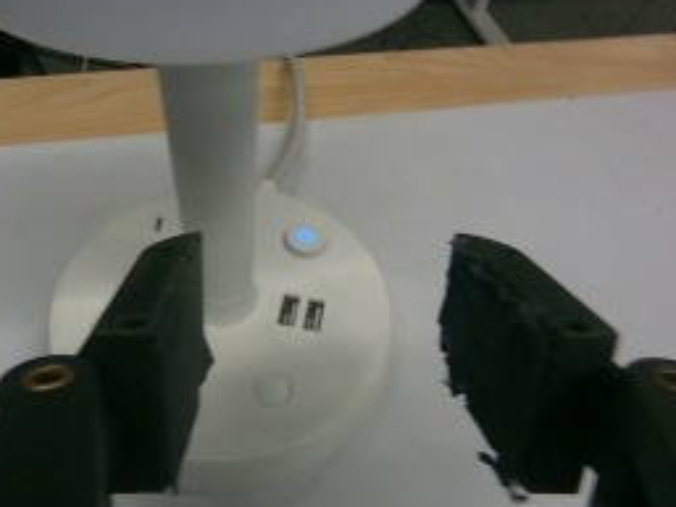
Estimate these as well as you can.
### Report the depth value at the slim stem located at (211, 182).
14.2 cm

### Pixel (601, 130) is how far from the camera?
33.6 cm

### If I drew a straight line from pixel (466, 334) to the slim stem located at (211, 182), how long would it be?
7.5 cm

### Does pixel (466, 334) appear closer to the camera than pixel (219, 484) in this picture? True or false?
true

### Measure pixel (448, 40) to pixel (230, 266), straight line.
158.0 cm

